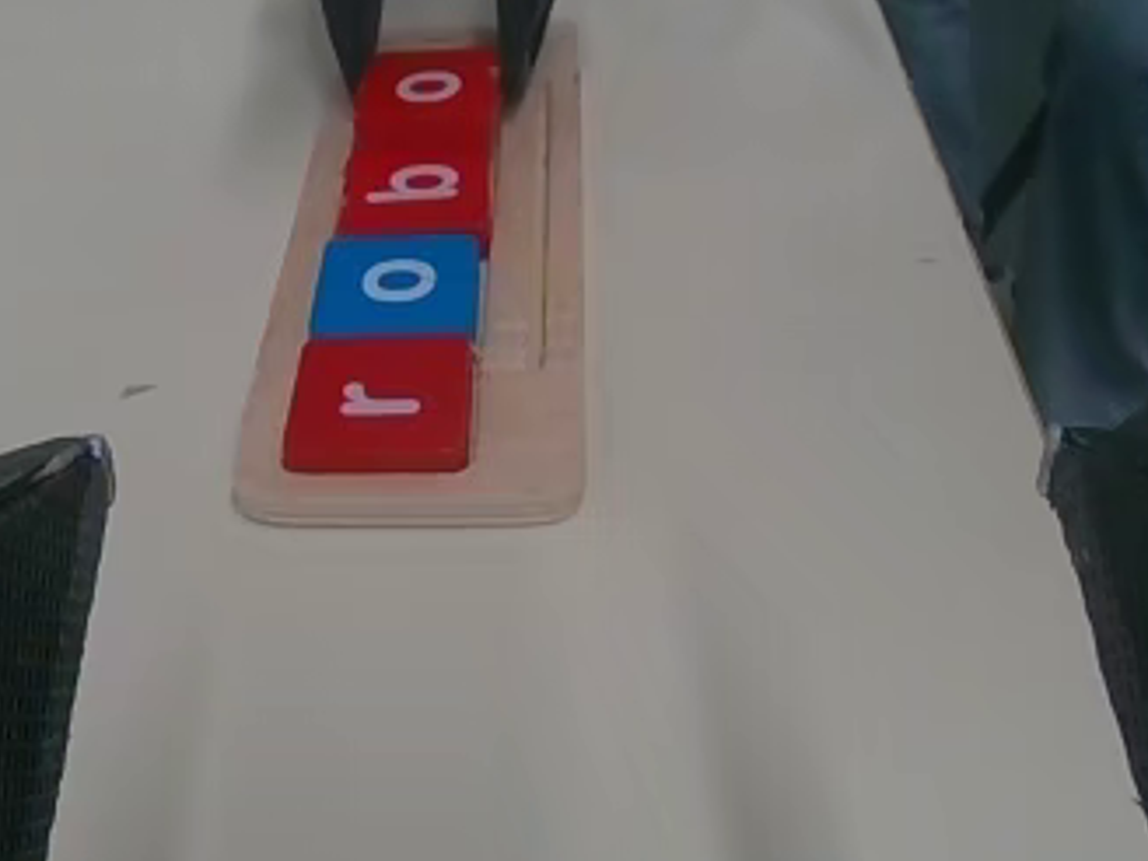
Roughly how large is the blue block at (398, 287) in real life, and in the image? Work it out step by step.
Physical span ≈ 3.1 cm
Endpoints: (320, 287), (481, 287)
Span in the image = 481 - 320 = 161 px
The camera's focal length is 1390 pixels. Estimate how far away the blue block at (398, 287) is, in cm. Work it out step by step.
Depth = focal length × physical span / span in the image = 1390 × 3.1 / 161 = 26.8 cm
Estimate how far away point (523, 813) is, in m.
0.19
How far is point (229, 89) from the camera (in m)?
0.34
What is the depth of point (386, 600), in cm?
21.6
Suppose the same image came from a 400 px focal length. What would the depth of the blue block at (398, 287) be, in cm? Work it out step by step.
Depth = focal length × physical span / span in the image = 400 × 3.1 / 161 = 7.7 cm
